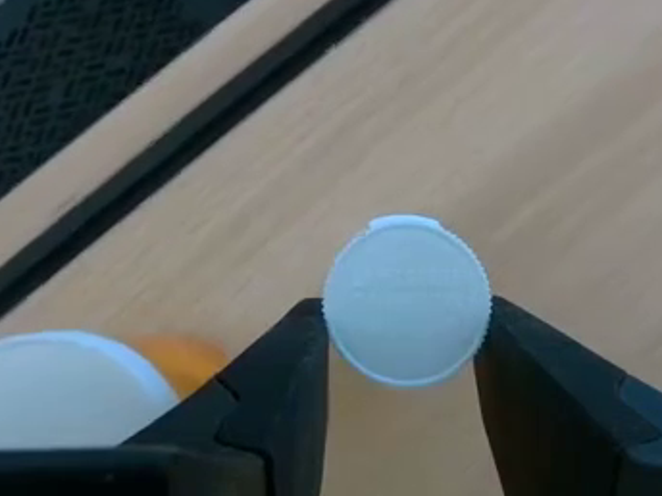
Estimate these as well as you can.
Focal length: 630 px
(1) Starting your eye at the orange bottle at 183,366 in the image and moving it to the white-capped bottle at 407,300, does your gaze move right or left?
Solution: right
(2) With x increasing to the right across the image, is the x-coordinate of the white-capped bottle at 407,300 less than that of the orange bottle at 183,366?
Solution: no
